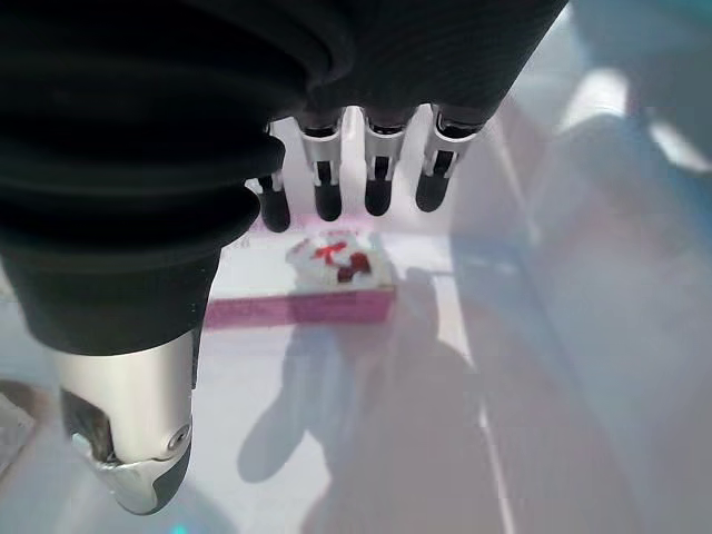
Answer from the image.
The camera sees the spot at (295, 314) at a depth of 201 mm.
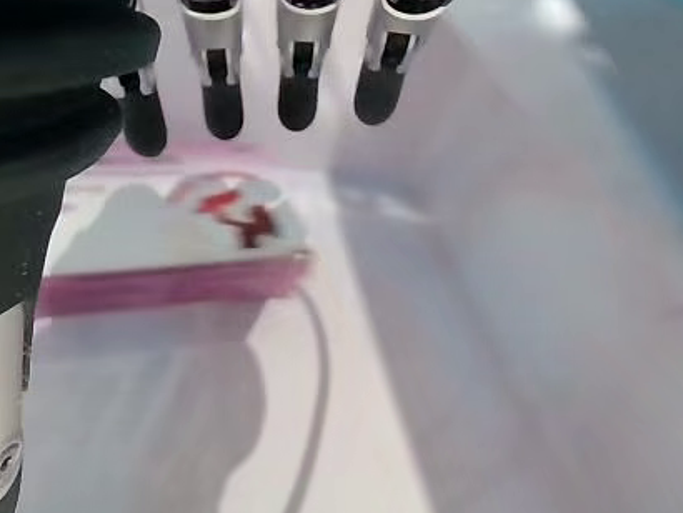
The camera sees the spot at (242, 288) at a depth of 211 mm.
